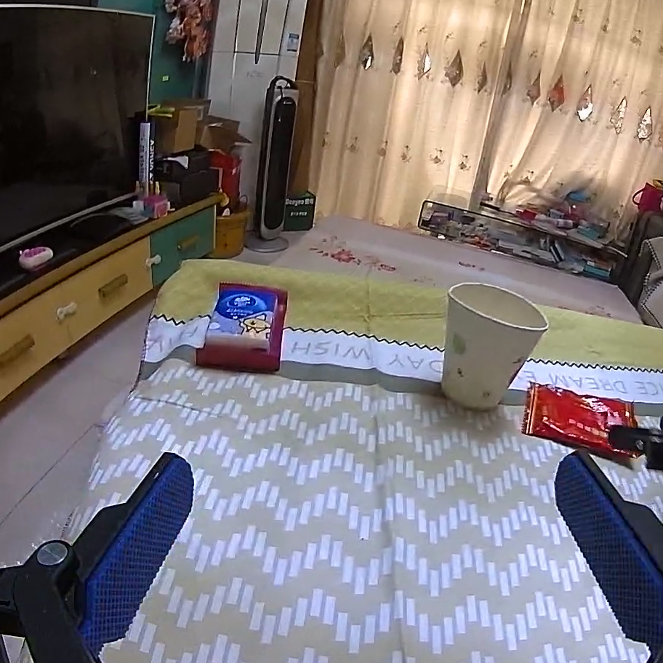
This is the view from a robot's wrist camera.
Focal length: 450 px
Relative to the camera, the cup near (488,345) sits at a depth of 31.3 centimetres.
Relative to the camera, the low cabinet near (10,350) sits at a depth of 99.3 centimetres.
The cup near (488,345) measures 6.8 centimetres across.
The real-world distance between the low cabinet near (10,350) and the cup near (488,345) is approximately 131.7 centimetres.
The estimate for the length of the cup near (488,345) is 9.9 centimetres.
